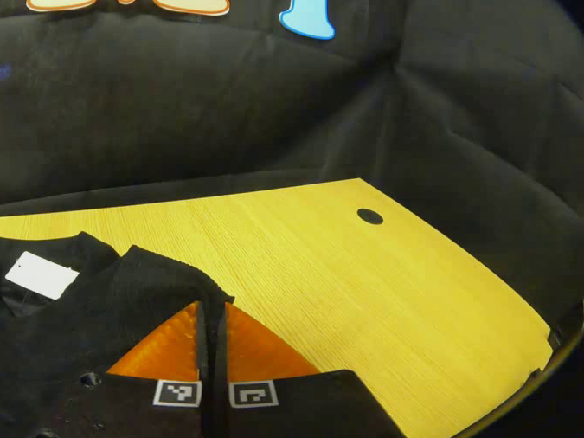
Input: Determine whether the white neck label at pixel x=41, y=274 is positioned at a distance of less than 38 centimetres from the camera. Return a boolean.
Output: true
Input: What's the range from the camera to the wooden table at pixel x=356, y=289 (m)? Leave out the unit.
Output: 0.316
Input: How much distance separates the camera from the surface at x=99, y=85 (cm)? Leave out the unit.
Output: 28.0
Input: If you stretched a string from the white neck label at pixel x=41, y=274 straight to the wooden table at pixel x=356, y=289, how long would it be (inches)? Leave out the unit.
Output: 13.7
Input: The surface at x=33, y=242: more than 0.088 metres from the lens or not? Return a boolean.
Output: true
